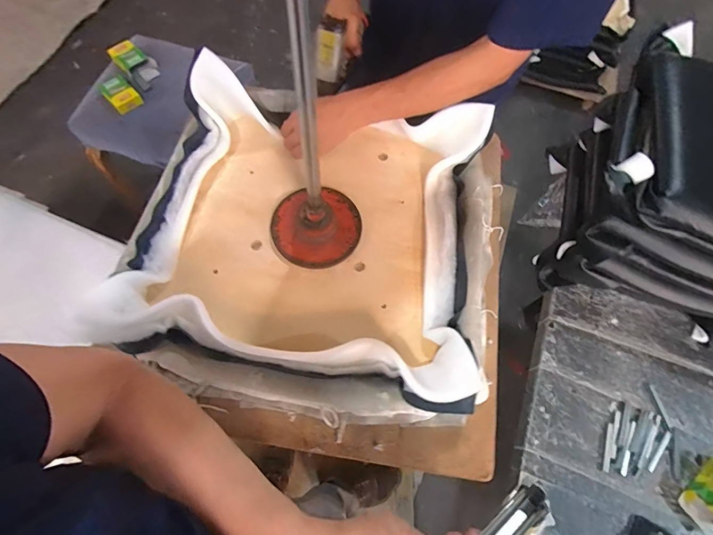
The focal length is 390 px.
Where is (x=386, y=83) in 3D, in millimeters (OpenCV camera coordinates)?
(47, -283, 604)

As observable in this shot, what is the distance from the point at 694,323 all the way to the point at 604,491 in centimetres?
47.0

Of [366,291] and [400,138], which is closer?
[366,291]

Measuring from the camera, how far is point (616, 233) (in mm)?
809

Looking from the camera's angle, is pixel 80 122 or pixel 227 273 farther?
pixel 80 122

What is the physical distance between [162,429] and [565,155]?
1250 mm

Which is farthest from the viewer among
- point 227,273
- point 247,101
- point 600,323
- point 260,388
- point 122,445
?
point 600,323

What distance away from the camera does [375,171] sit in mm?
695

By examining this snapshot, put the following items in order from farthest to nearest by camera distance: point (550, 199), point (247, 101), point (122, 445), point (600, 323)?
point (550, 199)
point (600, 323)
point (247, 101)
point (122, 445)

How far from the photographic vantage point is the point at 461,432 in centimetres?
58.6

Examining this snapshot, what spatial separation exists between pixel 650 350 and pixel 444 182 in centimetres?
71.5

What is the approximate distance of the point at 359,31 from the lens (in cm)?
69.9

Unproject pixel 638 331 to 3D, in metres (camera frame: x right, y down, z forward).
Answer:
(0.691, 0.157, 0.963)

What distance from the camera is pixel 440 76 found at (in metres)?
0.579

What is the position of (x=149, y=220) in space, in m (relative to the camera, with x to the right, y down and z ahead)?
(-0.322, -0.073, 0.612)

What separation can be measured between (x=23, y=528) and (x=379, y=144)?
2.186 feet

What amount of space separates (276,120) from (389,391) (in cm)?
54.9

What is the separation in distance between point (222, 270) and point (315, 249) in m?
0.150

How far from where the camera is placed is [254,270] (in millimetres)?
617

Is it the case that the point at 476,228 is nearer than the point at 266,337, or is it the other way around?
the point at 266,337

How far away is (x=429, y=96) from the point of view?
0.601m

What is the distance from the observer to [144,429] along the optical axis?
315 millimetres

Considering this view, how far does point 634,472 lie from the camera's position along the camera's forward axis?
2.755ft
